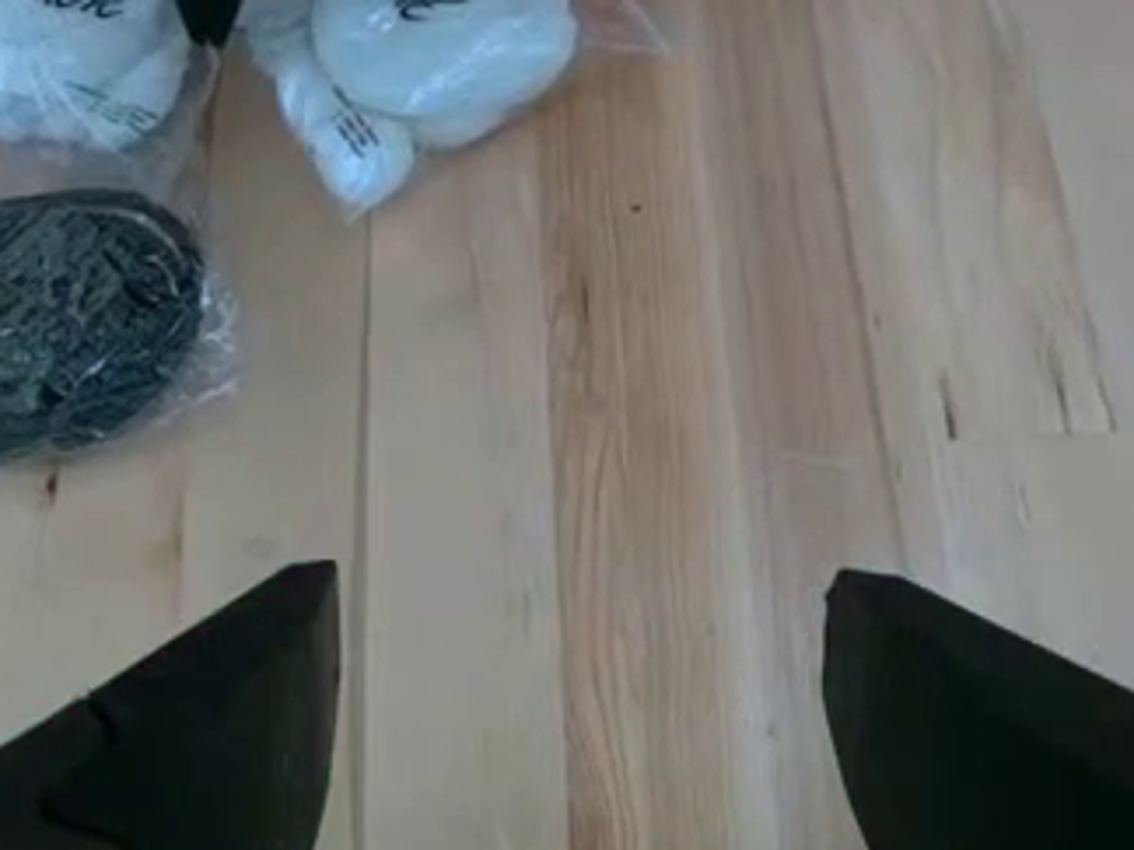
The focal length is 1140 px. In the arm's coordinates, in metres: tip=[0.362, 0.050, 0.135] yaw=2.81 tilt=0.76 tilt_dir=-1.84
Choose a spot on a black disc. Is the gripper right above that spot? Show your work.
Black disc: pixel (19, 330)
Where the gripper would land: (565, 759)
Offset right in the image: about -0.131 m
Offset up in the image: about 0.100 m
Image right, in the arm's axes = (cos(yaw), sin(yaw)) = (cos(2.81), sin(2.81)) = (-0.946, 0.326)
Image up, in the arm's axes = (-sin(yaw), cos(yaw)) = (-0.326, -0.946)
Move = offset right * image right + offset up * image up = -0.131 * (-0.946, 0.326) + 0.100 * (-0.326, -0.946) = (0.091, -0.137) m
Target = tip + move = (0.362, 0.050) + (0.091, -0.137) = (0.453, -0.087) m
Distance to move = sqrt(0.091^2 + (-0.137)^2) = 0.164 m
Lined up (within 0.02 m)? 0.164 >= 0.02, so no
